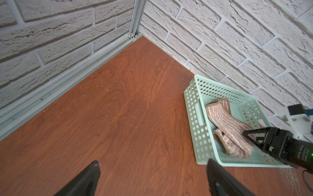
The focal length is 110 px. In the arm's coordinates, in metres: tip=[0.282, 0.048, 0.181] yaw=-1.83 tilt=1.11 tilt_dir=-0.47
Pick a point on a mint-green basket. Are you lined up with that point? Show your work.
Mint-green basket: pixel (194, 118)
Going straight down, the gripper lands at: (121, 171)
Gap right in the picture ~ 0.191 m
Gap up in the picture ~ 0.130 m
Picture right, in the arm's axes = (cos(yaw), sin(yaw)) = (cos(-1.83), sin(-1.83)) = (-0.256, -0.967)
Picture up, in the arm's axes = (-sin(yaw), cos(yaw)) = (0.967, -0.256)
Move = gap right * picture right + gap up * picture up = 0.191 * (-0.256, -0.967) + 0.130 * (0.967, -0.256) = (0.077, -0.218) m
New position = tip + move = (0.282, 0.048) + (0.077, -0.218) = (0.359, -0.170) m
Distance to move = sqrt(0.077**2 + (-0.218)**2) = 0.231 m
Lined up (within 0.02 m)? 0.231 >= 0.02, so no
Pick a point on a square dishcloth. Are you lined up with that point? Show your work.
Square dishcloth: pixel (227, 129)
Going straight down, the gripper lands at: (121, 171)
Gap right in the picture ~ 0.318 m
Gap up in the picture ~ 0.117 m
Picture right, in the arm's axes = (cos(yaw), sin(yaw)) = (cos(-1.83), sin(-1.83)) = (-0.256, -0.967)
Picture up, in the arm's axes = (-sin(yaw), cos(yaw)) = (0.967, -0.256)
Move = gap right * picture right + gap up * picture up = 0.318 * (-0.256, -0.967) + 0.117 * (0.967, -0.256) = (0.032, -0.337) m
New position = tip + move = (0.282, 0.048) + (0.032, -0.337) = (0.314, -0.289) m
Distance to move = sqrt(0.032**2 + (-0.337)**2) = 0.339 m
Lined up (within 0.02 m)? 0.339 >= 0.02, so no
